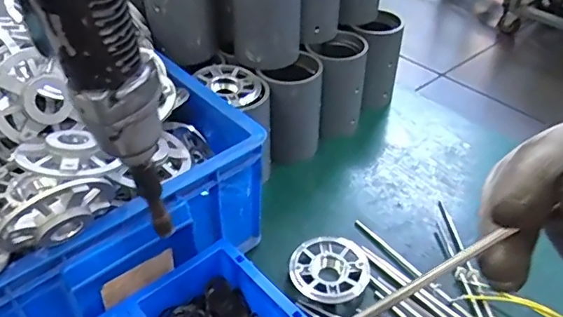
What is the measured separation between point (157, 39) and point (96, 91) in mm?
371

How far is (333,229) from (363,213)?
43 mm

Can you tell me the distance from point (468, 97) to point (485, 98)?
66 millimetres

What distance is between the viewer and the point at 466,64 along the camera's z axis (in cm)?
222.6

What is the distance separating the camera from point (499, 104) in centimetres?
201.9

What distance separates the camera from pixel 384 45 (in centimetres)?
64.7

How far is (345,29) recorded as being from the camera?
0.66 m

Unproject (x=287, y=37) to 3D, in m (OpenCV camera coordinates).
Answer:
(0.007, -0.145, 0.591)

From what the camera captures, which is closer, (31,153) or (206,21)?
(31,153)

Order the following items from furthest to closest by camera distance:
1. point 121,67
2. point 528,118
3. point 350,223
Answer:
point 528,118 → point 350,223 → point 121,67

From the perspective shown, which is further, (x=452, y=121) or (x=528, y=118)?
(x=528, y=118)

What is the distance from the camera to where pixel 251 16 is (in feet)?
1.83

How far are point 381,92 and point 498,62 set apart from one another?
5.780 feet

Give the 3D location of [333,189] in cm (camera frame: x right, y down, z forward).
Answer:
(6.4, 3.7, 60.4)

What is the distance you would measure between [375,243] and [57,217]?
335 mm

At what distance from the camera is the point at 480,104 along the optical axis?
6.737ft

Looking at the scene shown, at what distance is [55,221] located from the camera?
0.33 meters

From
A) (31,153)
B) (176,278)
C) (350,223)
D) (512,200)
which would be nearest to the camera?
(512,200)

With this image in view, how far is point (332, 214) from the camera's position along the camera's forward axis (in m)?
0.57

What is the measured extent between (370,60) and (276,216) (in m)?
0.25

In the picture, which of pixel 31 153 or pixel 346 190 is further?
pixel 346 190

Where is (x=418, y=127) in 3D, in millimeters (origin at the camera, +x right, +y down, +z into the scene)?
(193, -43, 693)

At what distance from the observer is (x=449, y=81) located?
7.083ft
